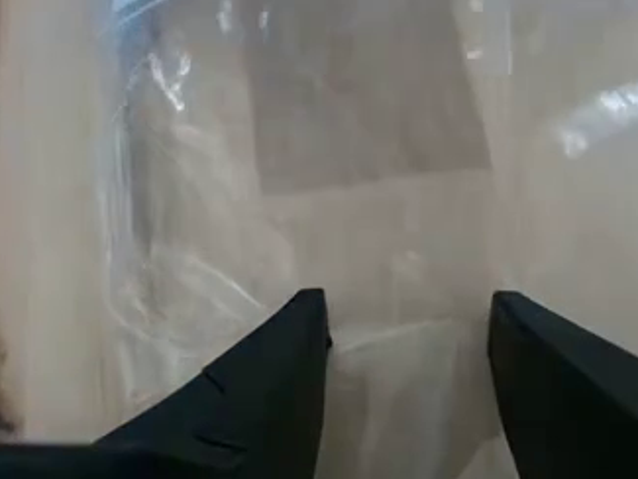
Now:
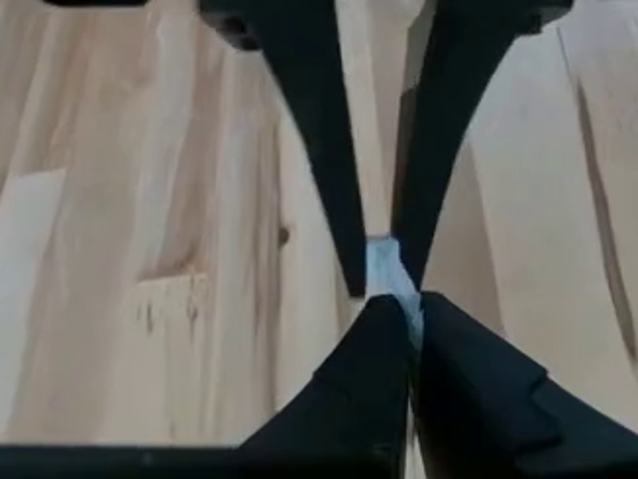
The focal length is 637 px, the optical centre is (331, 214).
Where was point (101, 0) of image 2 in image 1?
moved
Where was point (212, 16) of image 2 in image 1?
moved
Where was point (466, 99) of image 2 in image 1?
moved
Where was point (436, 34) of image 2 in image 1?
moved
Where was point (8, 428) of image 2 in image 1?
out of view
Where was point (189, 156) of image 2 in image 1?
out of view
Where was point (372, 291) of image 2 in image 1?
moved
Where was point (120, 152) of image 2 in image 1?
out of view
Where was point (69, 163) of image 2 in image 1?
out of view
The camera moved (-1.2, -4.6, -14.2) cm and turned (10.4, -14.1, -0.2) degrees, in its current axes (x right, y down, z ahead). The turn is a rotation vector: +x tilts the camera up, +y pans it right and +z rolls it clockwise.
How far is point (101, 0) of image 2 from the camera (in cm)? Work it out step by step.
Match in image 1: it moved, so can't triangulate
Depth ~ 17.8 cm
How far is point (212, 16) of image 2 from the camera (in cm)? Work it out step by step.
Match in image 1: it moved, so can't triangulate
Depth ~ 13.7 cm
